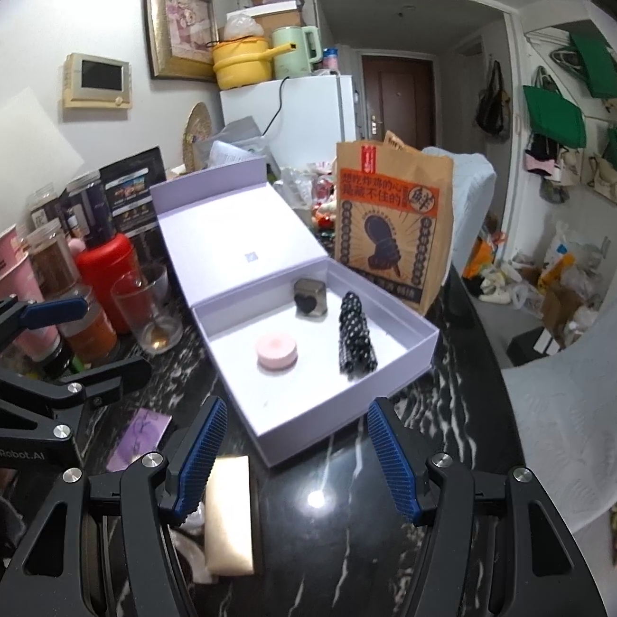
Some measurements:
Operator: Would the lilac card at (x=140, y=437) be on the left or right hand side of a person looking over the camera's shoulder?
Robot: left
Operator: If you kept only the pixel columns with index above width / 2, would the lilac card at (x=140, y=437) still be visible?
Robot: no
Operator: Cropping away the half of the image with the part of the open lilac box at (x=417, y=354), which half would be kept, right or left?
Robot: left
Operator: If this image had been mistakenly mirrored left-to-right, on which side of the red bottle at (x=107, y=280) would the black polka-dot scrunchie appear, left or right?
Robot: left
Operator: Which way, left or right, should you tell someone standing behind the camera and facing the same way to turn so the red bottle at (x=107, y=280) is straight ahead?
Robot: left
